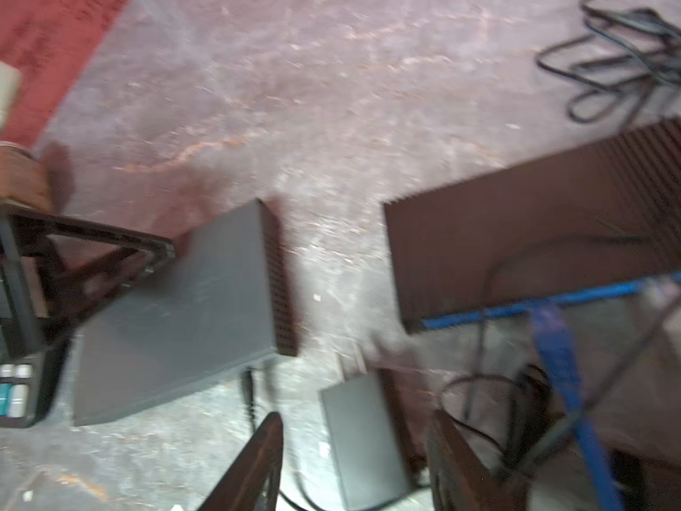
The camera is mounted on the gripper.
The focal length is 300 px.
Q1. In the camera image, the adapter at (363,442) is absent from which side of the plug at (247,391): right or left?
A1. Left

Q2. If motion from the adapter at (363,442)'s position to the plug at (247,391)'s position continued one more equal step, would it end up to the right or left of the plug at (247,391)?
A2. Left

